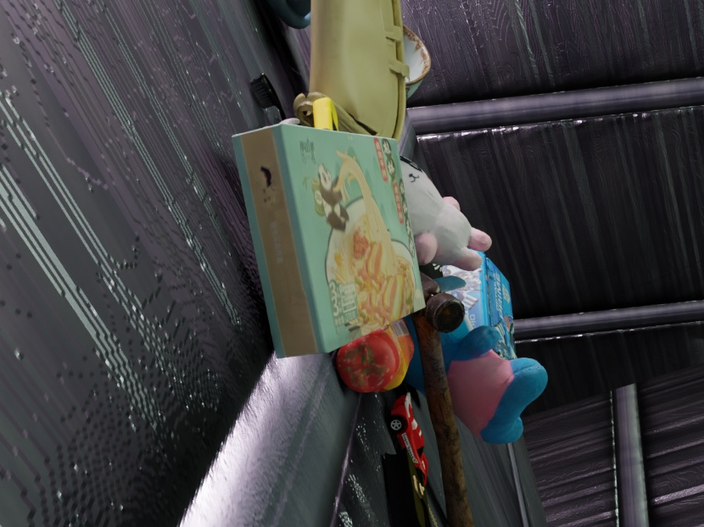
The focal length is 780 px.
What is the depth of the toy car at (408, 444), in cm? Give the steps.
Edges: (397, 397), (422, 484)
Physical size ≈ 8.8 cm
Size in the image = √((422 − 397)² + (484 − 397)²) = 91 px
Distance from the camera = focal length × physical size / size in the image = 780 × 8.8 / 91 = 75.4 cm
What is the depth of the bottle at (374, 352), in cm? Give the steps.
Edges: (340, 378), (414, 346)
Physical size ≈ 7.0 cm
Size in the image = √((414 − 340)² + (378 − 346)²) = 81 px
Distance from the camera = focal length × physical size / size in the image = 780 × 7.0 / 81 = 67.4 cm
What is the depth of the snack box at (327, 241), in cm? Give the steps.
Edges: (289, 124), (335, 350)
Physical size ≈ 16.6 cm
Size in the image = √((335 − 289)² + (350 − 124)²) = 231 px
Distance from the camera = focal length × physical size / size in the image = 780 × 16.6 / 231 = 56.1 cm
